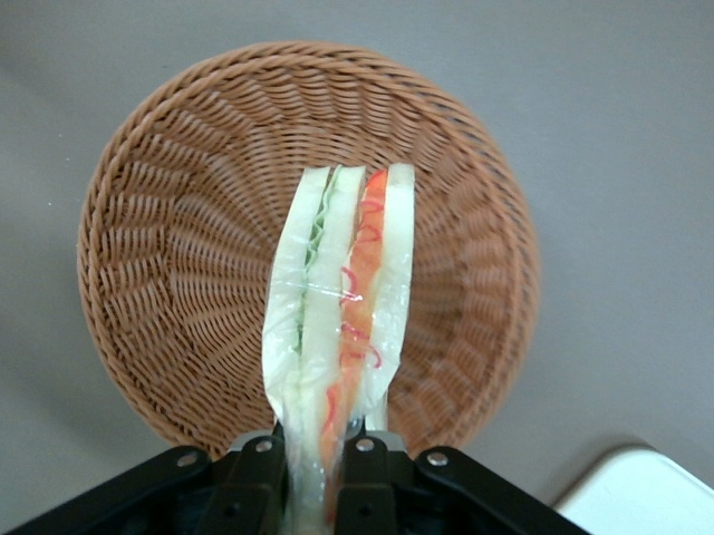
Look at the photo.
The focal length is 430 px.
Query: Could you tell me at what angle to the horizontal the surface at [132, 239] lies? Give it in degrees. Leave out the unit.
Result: 60
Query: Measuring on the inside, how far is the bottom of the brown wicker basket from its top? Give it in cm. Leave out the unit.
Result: 4.7
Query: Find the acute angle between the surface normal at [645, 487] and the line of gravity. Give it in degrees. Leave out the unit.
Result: 1
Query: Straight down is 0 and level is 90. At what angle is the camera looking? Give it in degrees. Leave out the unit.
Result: 12
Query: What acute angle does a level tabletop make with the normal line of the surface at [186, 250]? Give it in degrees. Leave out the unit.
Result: 88
